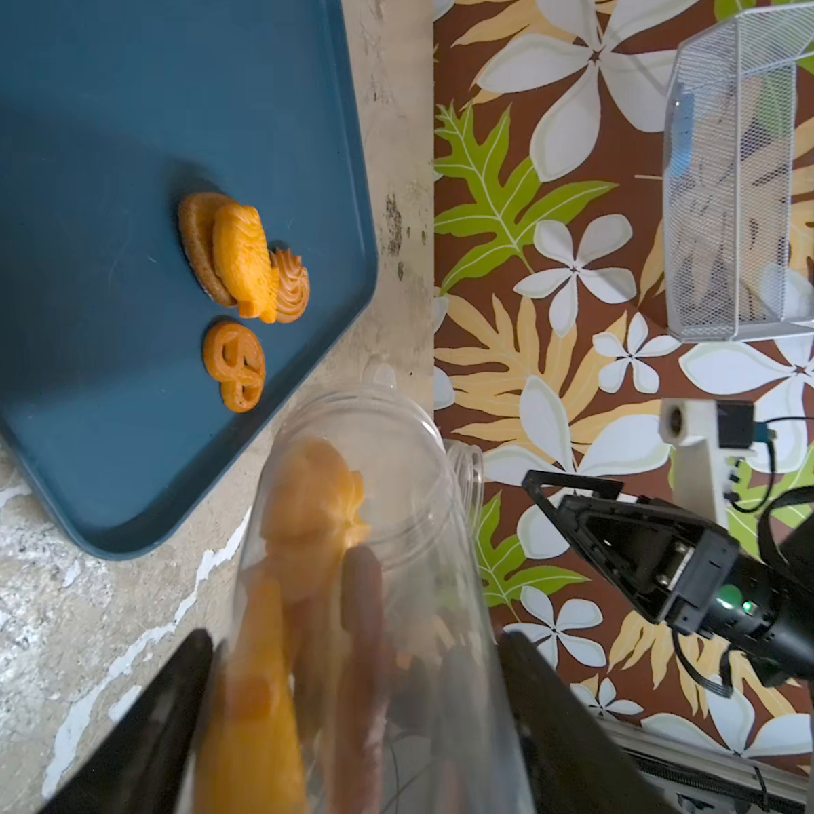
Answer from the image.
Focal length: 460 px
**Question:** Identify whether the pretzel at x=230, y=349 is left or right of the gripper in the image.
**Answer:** Left

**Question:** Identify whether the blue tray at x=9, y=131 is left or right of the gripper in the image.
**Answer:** Left

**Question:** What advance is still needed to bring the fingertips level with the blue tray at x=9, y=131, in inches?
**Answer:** 3.9 in

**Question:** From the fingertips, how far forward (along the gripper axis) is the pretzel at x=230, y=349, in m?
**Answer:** 0.158 m

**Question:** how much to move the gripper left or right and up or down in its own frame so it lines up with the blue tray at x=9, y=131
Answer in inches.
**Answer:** Left by 4.3 in, then up by 3.7 in

